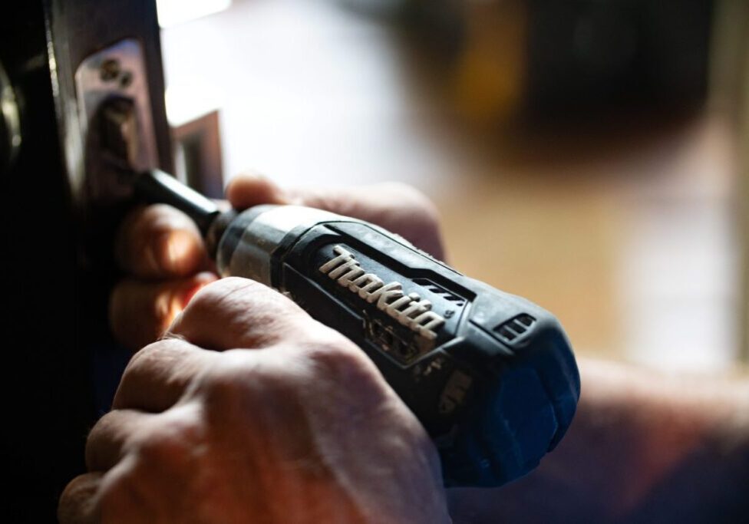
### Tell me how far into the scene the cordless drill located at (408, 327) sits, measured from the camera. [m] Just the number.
0.455

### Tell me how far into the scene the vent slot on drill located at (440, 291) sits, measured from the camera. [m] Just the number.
0.472

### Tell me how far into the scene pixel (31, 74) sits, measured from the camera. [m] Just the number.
0.558

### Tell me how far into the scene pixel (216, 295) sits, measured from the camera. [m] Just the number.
0.481

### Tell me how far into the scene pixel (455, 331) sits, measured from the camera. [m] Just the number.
0.445

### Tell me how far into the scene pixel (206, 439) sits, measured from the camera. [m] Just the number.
0.423

